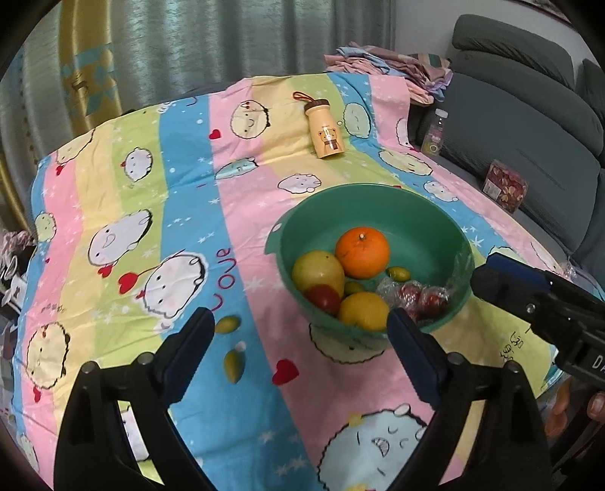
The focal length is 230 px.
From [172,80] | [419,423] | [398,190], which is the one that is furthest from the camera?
[172,80]

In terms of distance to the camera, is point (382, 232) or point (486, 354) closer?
point (486, 354)

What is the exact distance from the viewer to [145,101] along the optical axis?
0.579m

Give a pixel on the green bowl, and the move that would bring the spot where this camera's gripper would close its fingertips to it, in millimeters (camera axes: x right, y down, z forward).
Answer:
(378, 212), offset (101, -82, 169)

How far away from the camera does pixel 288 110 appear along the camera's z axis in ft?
1.593

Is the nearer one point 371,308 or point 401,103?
point 371,308

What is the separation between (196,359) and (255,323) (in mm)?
160

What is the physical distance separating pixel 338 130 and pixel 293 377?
19.28 inches

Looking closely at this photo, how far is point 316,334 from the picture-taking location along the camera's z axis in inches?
9.11

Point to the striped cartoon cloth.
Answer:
(151, 181)

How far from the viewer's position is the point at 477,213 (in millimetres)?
396

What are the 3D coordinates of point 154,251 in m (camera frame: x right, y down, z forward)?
(-0.240, 0.007, 0.319)

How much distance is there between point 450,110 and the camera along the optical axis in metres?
0.534

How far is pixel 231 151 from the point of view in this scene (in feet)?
1.549

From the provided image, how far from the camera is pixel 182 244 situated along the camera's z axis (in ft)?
1.078

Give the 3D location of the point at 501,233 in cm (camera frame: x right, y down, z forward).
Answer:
(41.4, -2.7, 35.2)

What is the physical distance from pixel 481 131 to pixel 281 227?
690 mm

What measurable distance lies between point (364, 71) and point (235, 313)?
0.731 meters

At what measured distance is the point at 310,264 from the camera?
232mm
